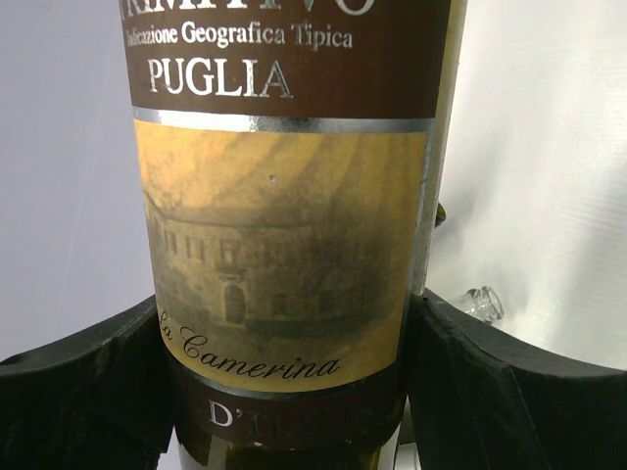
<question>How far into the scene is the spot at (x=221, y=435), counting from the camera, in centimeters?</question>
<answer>9.1 centimeters</answer>
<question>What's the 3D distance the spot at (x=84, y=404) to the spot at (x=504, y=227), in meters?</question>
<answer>0.347 meters</answer>
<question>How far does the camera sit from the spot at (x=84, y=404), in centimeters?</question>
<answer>7.4 centimeters</answer>
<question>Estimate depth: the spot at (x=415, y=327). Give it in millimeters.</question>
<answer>106 millimeters</answer>
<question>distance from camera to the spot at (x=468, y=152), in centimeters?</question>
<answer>37.8 centimeters</answer>
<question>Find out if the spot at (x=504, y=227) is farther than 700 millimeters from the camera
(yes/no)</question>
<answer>no</answer>
